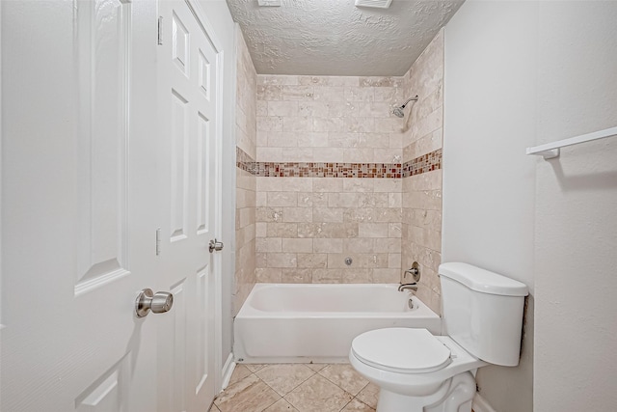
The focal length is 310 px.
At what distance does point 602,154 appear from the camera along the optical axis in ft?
2.59

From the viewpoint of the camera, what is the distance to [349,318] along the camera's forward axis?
85.4 inches

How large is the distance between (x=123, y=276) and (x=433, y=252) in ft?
6.80

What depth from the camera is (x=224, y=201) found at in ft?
6.25

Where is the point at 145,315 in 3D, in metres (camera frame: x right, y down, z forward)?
(-0.40, 0.27, 0.75)

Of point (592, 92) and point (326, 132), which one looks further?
point (326, 132)

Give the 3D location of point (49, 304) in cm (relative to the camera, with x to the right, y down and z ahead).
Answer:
(-40, 15, 48)

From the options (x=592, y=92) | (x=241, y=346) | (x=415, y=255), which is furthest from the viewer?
(x=415, y=255)

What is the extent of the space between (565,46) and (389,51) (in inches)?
68.4

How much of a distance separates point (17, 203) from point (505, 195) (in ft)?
5.76

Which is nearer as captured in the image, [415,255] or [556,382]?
[556,382]

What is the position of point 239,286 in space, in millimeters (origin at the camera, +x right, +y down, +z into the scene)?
(-496, 576, 2227)

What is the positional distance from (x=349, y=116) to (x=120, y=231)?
2.54 meters

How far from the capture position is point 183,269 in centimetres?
128

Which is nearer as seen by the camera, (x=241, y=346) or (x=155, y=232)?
(x=155, y=232)

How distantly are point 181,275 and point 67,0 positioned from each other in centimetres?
98

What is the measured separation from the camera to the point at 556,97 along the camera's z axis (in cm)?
91

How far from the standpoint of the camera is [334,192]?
2.93 metres

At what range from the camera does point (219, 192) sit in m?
1.73

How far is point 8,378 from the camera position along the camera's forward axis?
41 centimetres

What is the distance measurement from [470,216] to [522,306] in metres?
0.59

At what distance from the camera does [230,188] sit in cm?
200

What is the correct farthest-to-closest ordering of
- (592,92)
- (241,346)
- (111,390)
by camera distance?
(241,346)
(592,92)
(111,390)
